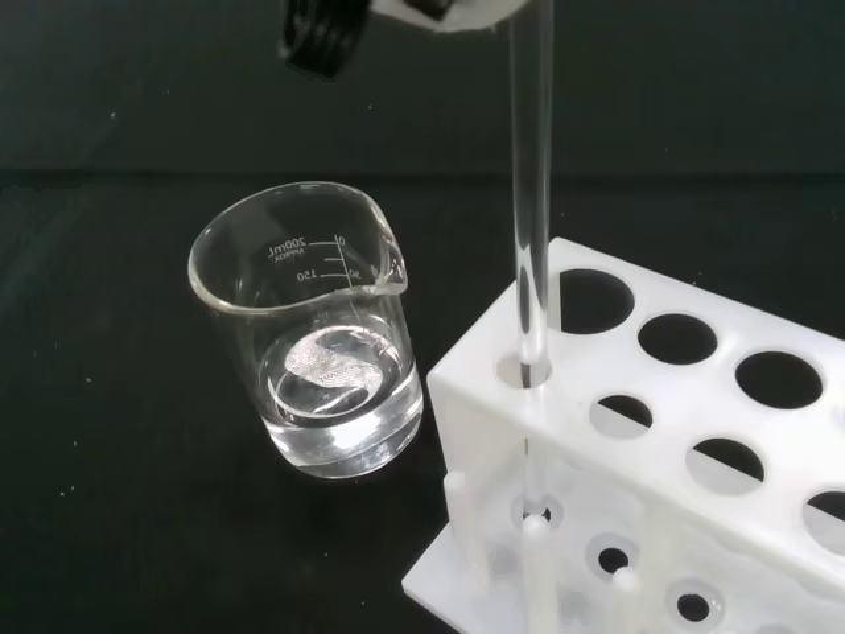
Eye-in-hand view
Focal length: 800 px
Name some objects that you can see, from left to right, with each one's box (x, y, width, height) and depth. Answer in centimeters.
- glass beaker: [189, 182, 233, 296], 32.2 cm
- white test tube rack: [403, 239, 442, 395], 20.1 cm

